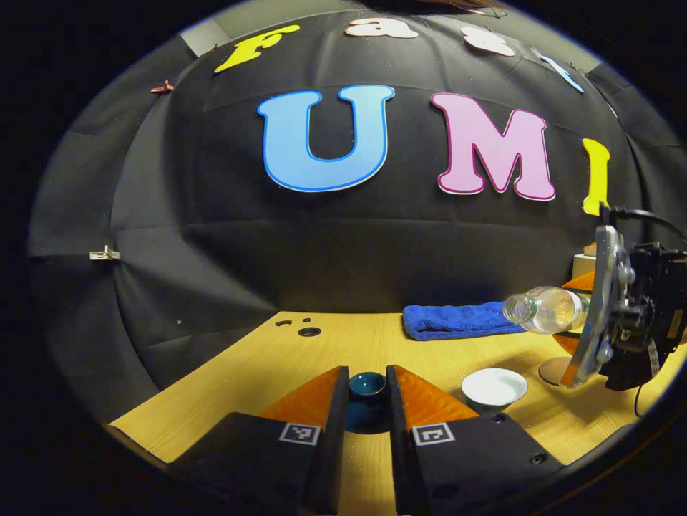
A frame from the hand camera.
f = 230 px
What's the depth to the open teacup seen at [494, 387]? 16.8 centimetres
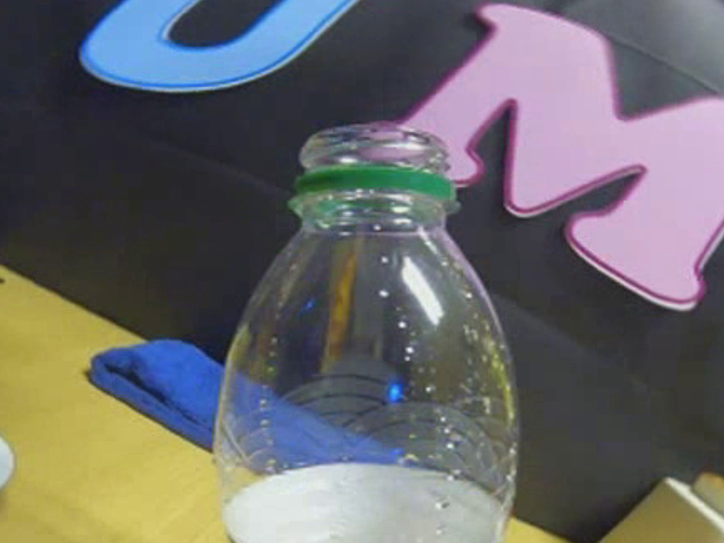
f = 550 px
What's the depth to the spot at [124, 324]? 71.6 centimetres
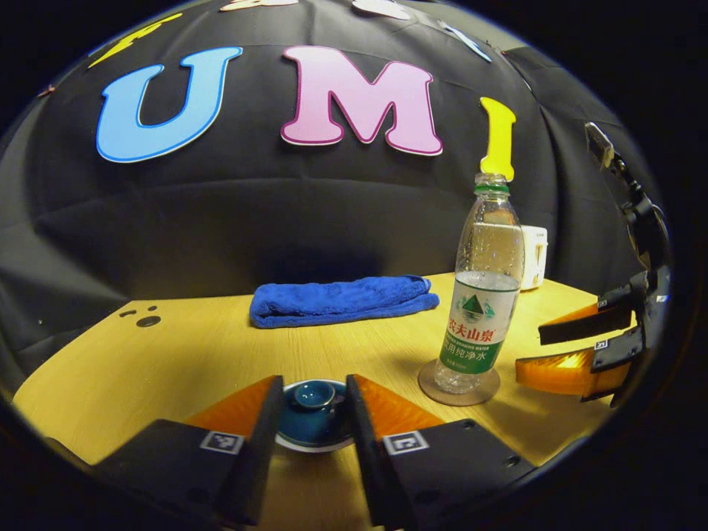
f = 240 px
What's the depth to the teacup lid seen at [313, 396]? 11.8 centimetres
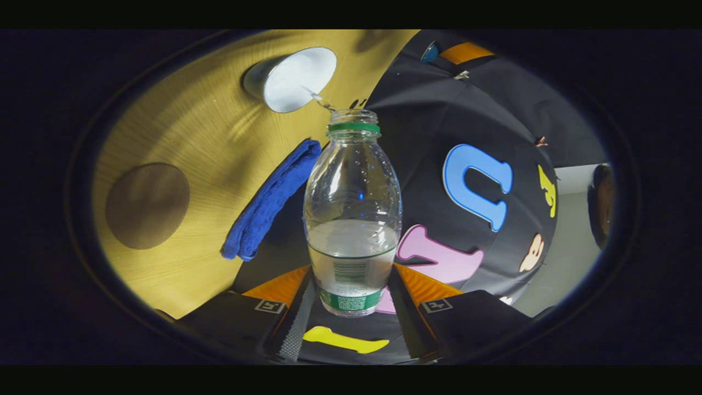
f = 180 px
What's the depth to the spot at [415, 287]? 10.3 centimetres
